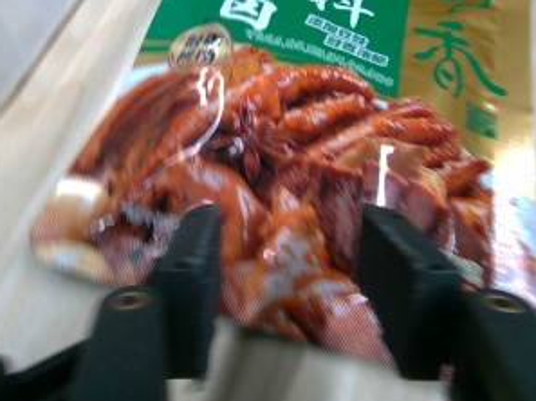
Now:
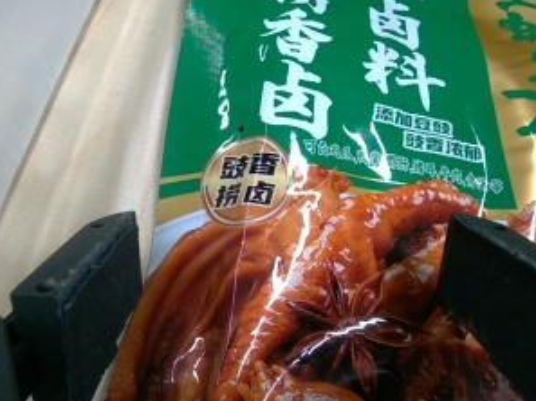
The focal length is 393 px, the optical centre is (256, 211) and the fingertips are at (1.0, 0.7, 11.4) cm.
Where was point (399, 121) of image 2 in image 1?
[326, 28]
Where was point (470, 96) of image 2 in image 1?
[389, 26]
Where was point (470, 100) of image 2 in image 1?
[388, 28]
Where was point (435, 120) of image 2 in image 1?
[356, 34]
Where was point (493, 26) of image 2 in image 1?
out of view
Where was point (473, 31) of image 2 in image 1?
out of view
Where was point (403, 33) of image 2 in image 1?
out of view
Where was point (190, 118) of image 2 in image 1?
[173, 7]
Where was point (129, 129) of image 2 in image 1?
[138, 18]
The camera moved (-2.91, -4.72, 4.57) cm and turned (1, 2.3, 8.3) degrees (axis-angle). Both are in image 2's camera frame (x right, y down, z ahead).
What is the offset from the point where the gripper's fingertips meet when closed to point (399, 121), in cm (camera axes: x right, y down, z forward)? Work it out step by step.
In image 1: (326, 28)
Lens distortion: small
With the camera's turn undone = (326, 28) rotated by (-1, -2.3, -8.3) degrees = (283, 30)
Disparity in x = 283 - 399 = -116 px
Pixels from centre = 283 - 256 = 27 px
Depth = (focal length * move right - pixels from centre * move ahead) / disparity = (393 * (-2.91) - 27 * 4.57) / (-116) = (-1143.63 - 123.39) / (-116) = -1267.02 / (-116) = 10.9 cm
Right of the camera = (x - centre x) * depth / focal length = (399 - 256) * 10.9 / 393 = 4.0 cm
Down from the camera = (y - centre y) * depth / focal length = (121 - 211) * 10.9 / 393 = -2.5 cm
Offset = (right, down, depth) - fingertips = (4.0, -2.5, 10.9) - (1.0, 0.7, 11.4) = (3.0, -3.2, -0.5) cm
Would closing now pinch that exact spot? no
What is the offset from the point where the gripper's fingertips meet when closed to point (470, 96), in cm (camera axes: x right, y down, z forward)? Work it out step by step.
In image 1: (389, 26)
Lens distortion: small
With the camera's turn undone = (389, 26) rotated by (-1, -2.3, -8.3) degrees = (344, 21)
Disparity in x = 344 - 470 = -126 px
Pixels from centre = 344 - 256 = 88 px
Depth = (focal length * move right - pixels from centre * move ahead) / disparity = (393 * (-2.91) - 88 * 4.57) / (-126) = (-1143.63 - 402.16) / (-126) = -1545.79 / (-126) = 12.3 cm
Right of the camera = (x - centre x) * depth / focal length = (470 - 256) * 12.3 / 393 = 6.7 cm
Down from the camera = (y - centre y) * depth / focal length = (96 - 211) * 12.3 / 393 = -3.6 cm
Offset = (right, down, depth) - fingertips = (6.7, -3.6, 12.3) - (1.0, 0.7, 11.4) = (5.7, -4.3, 0.9) cm
Would closing now pinch that exact spot? no
